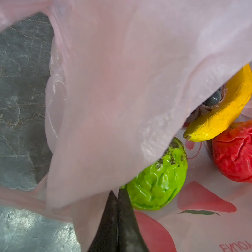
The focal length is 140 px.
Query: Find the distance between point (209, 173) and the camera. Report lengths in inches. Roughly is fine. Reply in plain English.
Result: Looks like 8 inches.
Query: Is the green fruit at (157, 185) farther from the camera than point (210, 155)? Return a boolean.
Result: False
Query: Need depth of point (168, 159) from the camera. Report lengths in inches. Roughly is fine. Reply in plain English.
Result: Close to 4 inches.
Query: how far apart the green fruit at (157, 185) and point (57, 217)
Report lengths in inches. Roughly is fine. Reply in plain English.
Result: Best guess: 4 inches.
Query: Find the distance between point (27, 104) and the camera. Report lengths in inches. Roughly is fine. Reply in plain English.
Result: 5 inches from the camera.
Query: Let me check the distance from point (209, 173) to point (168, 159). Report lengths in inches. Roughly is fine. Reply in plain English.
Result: About 5 inches apart.
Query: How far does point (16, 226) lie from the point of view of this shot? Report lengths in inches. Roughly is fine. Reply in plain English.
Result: Somewhere near 5 inches.
